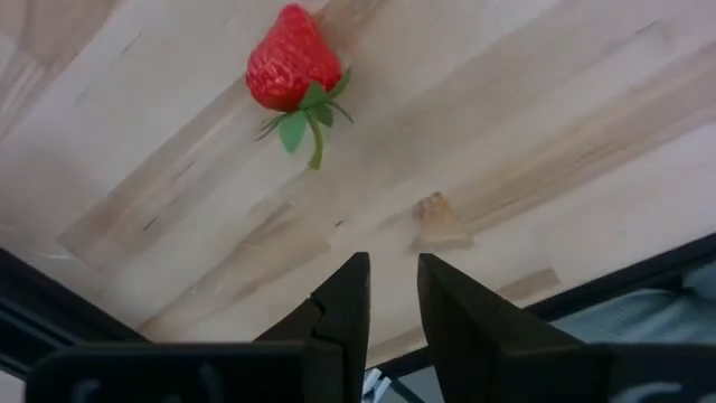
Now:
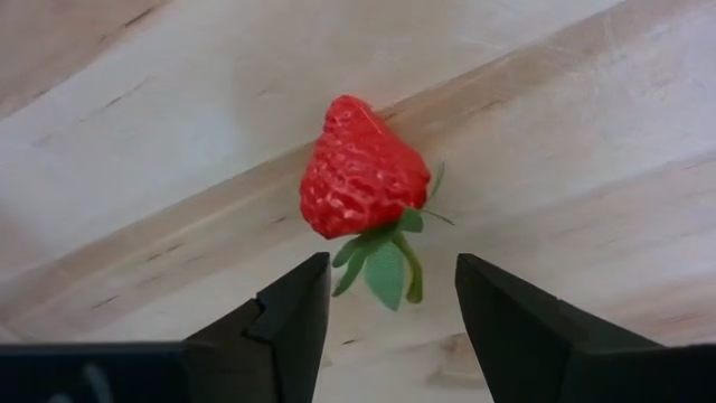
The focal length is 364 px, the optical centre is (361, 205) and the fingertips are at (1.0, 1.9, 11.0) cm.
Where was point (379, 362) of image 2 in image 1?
[367, 239]
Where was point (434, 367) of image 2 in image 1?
[412, 236]
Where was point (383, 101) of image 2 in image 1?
[312, 7]
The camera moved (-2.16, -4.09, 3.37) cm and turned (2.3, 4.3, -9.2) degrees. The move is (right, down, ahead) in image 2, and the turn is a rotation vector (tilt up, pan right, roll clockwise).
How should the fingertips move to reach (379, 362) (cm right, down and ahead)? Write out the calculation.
Same point in image 1: (367, 239)
Lens distortion: small
With the camera's turn undone = (367, 239) rotated by (-2.3, -4.3, 9.2) degrees = (333, 252)
Disparity in y = 252 - 362 = -110 px
Pixels from centre = 252 - 205 = 47 px
Depth = (focal length * move down - pixels from centre * move ahead) / disparity = (364 * (-4.09) - 47 * 3.37) / (-110) = (-1488.76 - 158.39) / (-110) = -1647.15 / (-110) = 15.0 cm
Right of the camera = (x - centre x) * depth / focal length = (379 - 361) * 15.0 / 364 = 0.7 cm
Down from the camera = (y - centre y) * depth / focal length = (362 - 205) * 15.0 / 364 = 6.5 cm
Offset = (right, down, depth) - fingertips = (0.7, 6.5, 15.0) - (1.0, 1.9, 11.0) = (-0.3, 4.6, 4.0) cm
If I closed now, would that point be between the fingertips? no
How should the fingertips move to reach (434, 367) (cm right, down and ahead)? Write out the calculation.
Same point in image 1: (412, 236)
Lens distortion: small
With the camera's turn undone = (412, 236) rotated by (-2.3, -4.3, 9.2) degrees = (378, 256)
Disparity in y = 256 - 367 = -111 px
Pixels from centre = 256 - 205 = 51 px
Depth = (focal length * move down - pixels from centre * move ahead) / disparity = (364 * (-4.09) - 51 * 3.37) / (-111) = (-1488.76 - 171.87) / (-111) = -1660.63 / (-111) = 15.0 cm
Right of the camera = (x - centre x) * depth / focal length = (434 - 361) * 15.0 / 364 = 3.0 cm
Down from the camera = (y - centre y) * depth / focal length = (367 - 205) * 15.0 / 364 = 6.7 cm
Offset = (right, down, depth) - fingertips = (3.0, 6.7, 15.0) - (1.0, 1.9, 11.0) = (2.0, 4.8, 4.0) cm
If I closed now, would that point be between the fingertips? no
